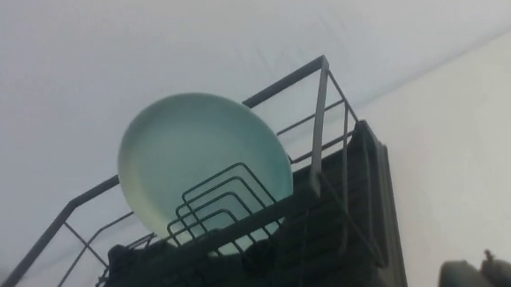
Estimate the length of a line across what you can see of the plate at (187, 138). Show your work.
Physical span: about 17.2 cm
Opposite edges: (125, 197), (267, 126)
Span in the image = sqrt((267 - 125)^2 + (197 - 126)^2) = 159 px
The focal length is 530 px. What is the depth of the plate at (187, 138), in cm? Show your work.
Depth = focal length * physical span / span in the image = 530 * 17.2 / 159 = 57.3 cm
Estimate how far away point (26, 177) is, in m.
0.81
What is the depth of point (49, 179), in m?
0.81
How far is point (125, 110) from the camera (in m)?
0.73
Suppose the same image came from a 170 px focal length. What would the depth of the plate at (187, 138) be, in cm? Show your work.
Depth = focal length * physical span / span in the image = 170 * 17.2 / 159 = 18.4 cm
